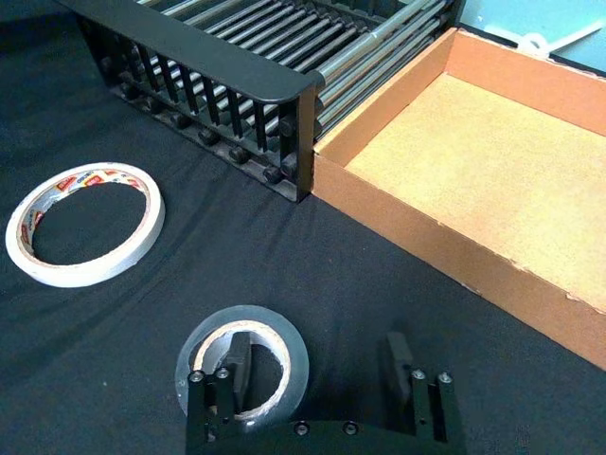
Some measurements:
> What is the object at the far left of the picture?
A roll of white tape
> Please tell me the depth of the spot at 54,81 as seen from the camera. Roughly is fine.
34 centimetres
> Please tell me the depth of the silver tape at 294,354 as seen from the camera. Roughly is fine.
18 centimetres
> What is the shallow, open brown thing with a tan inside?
An empty box or tray
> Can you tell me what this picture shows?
Two rolls of tape lie on a dark cloth near a black rack with metal rods and a shallow brown box, with a black gripper at the bottom edge.
